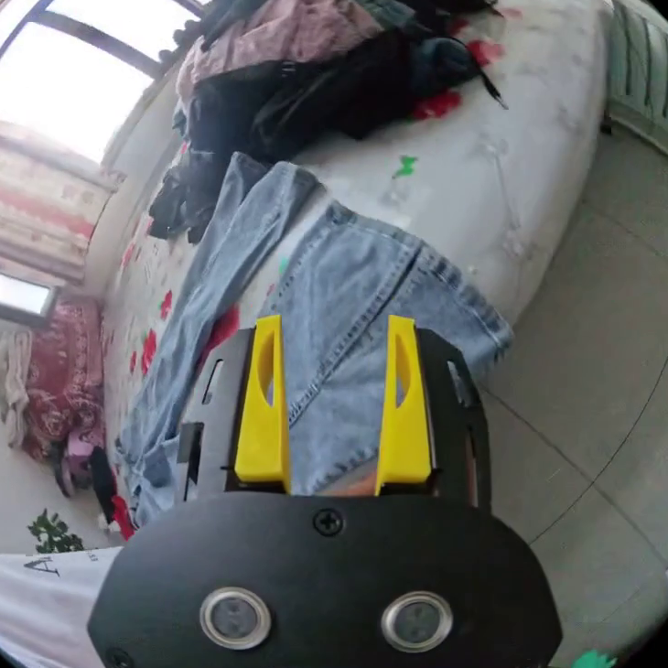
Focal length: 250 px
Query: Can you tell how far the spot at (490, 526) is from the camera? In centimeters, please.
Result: Roughly 4.3 centimeters.
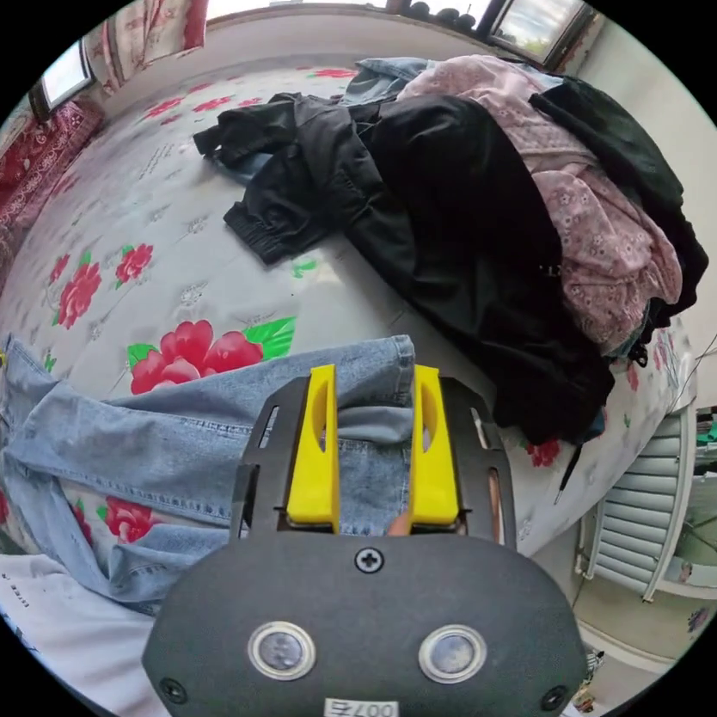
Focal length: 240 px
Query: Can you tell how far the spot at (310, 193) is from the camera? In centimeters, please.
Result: Roughly 29.2 centimeters.
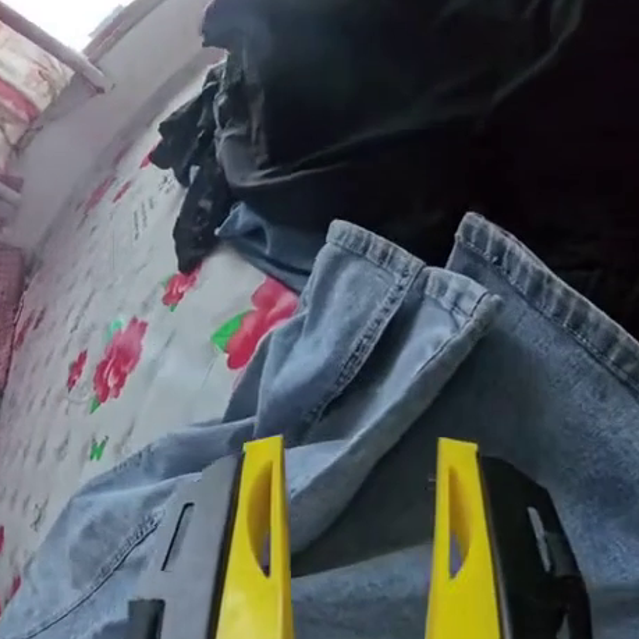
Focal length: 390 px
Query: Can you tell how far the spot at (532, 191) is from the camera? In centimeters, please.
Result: Roughly 19.1 centimeters.
